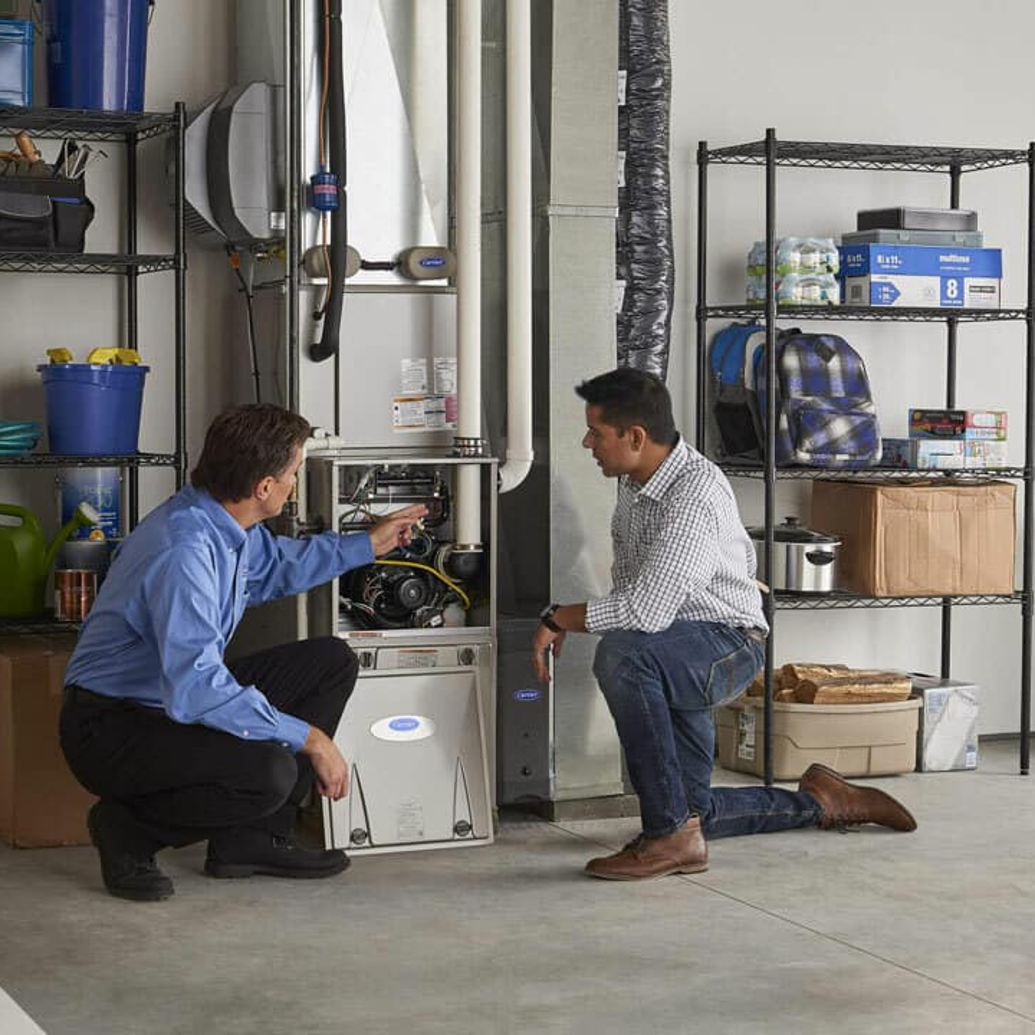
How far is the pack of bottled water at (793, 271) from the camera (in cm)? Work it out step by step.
Opposite edges: (745, 270), (840, 270)
True span ≈ 31.9 cm
Span in pixels = 840 − 745 = 95 px
Focal length ≈ 1810 px
Depth = focal length × true span ÷ span in pixels = 1810 × 31.9 ÷ 95 = 607.8 cm
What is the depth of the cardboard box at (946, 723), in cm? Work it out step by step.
Opposite edges: (945, 678), (950, 771)
True span ≈ 32.5 cm
Span in pixels = √((950 − 945)² + (771 − 678)²) = 93 px
Depth = focal length × true span ÷ span in pixels = 1810 × 32.5 ÷ 93 = 632.5 cm
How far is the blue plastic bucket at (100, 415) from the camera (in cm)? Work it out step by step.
Opposite edges: (38, 371), (149, 371)
True span ≈ 32.6 cm
Span in pixels = 149 − 38 = 111 px
Depth = focal length × true span ÷ span in pixels = 1810 × 32.6 ÷ 111 = 531.6 cm
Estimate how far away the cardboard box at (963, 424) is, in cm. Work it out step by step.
Opposite edges: (908, 422), (1007, 426)
True span ≈ 34.5 cm
Span in pixels = √((1007 − 908)² + (426 − 422)²) = 99 px
Depth = focal length × true span ÷ span in pixels = 1810 × 34.5 ÷ 99 = 630.8 cm
